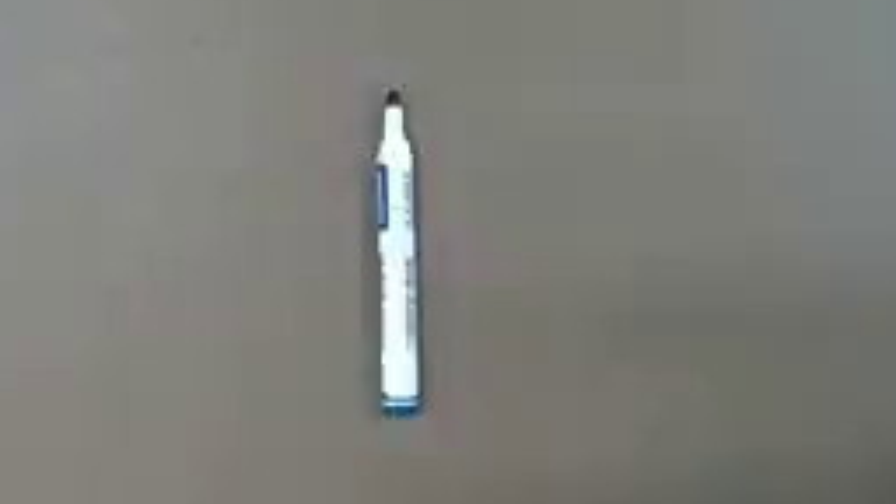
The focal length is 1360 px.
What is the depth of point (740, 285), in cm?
57.6
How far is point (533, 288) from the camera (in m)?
0.582
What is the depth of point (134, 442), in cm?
60.2
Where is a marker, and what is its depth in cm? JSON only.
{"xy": [397, 260], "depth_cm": 57.6}
